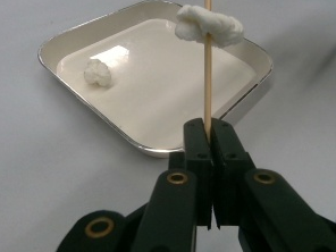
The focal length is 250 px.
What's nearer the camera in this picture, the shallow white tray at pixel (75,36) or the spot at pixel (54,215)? The spot at pixel (54,215)
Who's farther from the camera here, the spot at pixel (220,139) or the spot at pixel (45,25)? The spot at pixel (45,25)
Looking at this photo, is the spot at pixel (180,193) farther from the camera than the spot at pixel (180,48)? No
